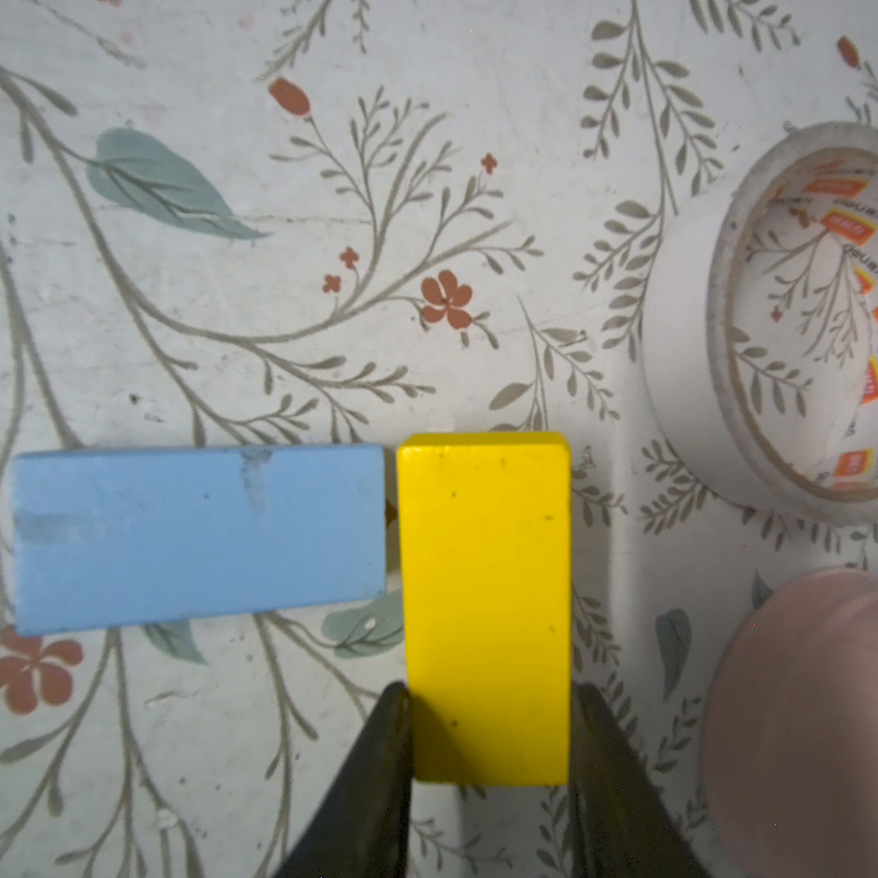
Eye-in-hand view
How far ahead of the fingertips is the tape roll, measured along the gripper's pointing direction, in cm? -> 8.8 cm
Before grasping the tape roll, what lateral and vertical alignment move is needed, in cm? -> right 9.5 cm and up 5.4 cm
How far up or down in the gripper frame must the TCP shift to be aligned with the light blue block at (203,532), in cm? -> up 3.3 cm
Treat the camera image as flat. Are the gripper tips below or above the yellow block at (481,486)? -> below
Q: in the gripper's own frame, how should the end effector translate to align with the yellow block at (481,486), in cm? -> left 0.3 cm and up 4.3 cm
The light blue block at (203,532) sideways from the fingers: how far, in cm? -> left 5.4 cm
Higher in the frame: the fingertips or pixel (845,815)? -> the fingertips
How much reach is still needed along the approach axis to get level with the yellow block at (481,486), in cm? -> 0.8 cm
